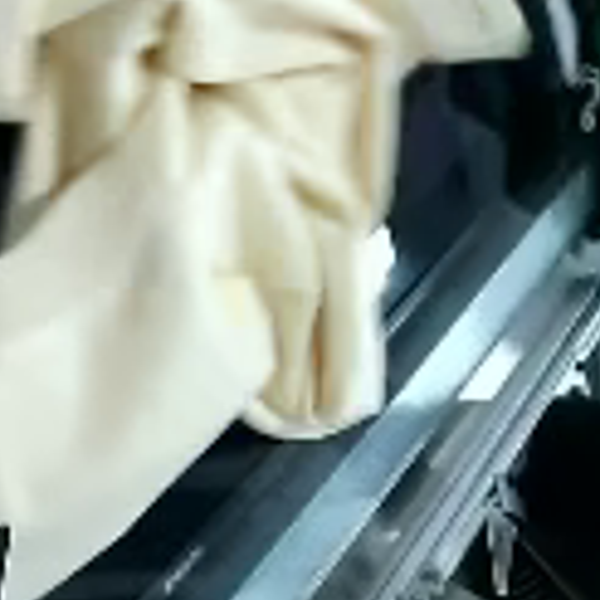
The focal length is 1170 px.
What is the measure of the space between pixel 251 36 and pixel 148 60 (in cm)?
4.8

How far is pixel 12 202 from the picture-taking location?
1.294 feet

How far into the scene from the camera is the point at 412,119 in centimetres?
62.7

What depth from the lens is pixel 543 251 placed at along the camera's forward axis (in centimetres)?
77.8

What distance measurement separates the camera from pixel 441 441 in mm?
677

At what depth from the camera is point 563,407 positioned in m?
0.750

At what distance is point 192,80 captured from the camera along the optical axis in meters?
0.434

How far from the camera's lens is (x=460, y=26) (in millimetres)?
638

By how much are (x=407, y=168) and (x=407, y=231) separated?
0.113 ft

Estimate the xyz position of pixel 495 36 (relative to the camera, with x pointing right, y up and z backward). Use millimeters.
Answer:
(109, 148, -678)

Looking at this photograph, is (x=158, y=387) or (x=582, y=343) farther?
(x=582, y=343)

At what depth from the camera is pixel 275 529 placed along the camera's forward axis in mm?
536

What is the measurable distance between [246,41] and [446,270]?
26.8cm

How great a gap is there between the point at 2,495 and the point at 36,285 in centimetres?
7.0

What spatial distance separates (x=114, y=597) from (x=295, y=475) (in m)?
0.122

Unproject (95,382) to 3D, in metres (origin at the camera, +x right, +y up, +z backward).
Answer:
(-0.070, -0.028, -0.400)

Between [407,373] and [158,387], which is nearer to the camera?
[158,387]

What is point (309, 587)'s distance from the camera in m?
0.556

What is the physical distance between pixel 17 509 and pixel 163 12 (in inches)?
6.98

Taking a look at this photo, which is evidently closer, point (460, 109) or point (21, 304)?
point (21, 304)

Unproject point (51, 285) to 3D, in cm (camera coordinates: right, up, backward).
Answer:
(-8.3, 0.5, -39.0)
